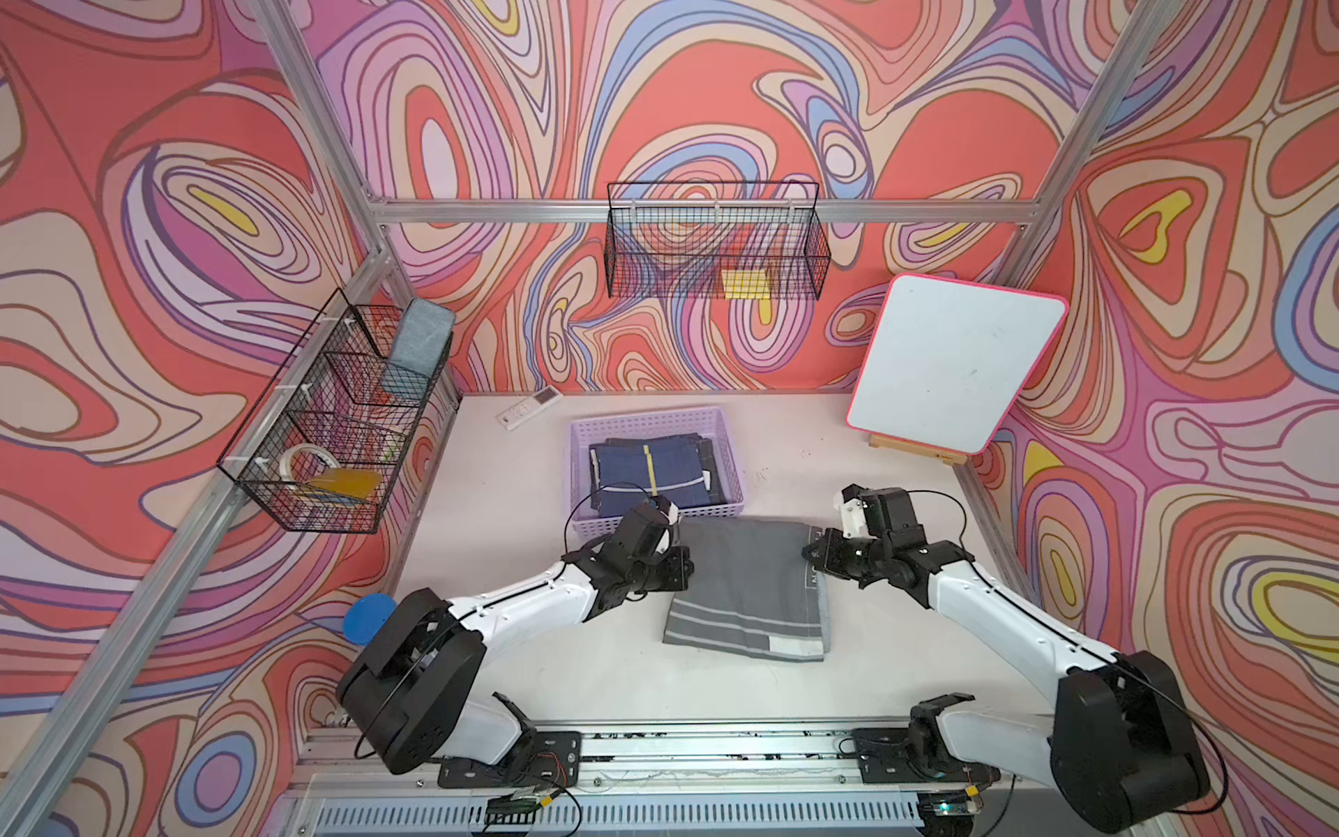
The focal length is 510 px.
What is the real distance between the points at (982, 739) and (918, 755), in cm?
14.5
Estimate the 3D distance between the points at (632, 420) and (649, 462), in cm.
10.0
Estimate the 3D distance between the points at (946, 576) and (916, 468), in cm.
55.7
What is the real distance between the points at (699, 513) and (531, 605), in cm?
46.2
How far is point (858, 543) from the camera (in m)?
0.759
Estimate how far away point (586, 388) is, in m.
1.254
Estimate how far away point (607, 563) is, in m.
0.691
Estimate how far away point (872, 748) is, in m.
0.749
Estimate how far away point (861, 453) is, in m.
1.117
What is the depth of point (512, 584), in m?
0.552
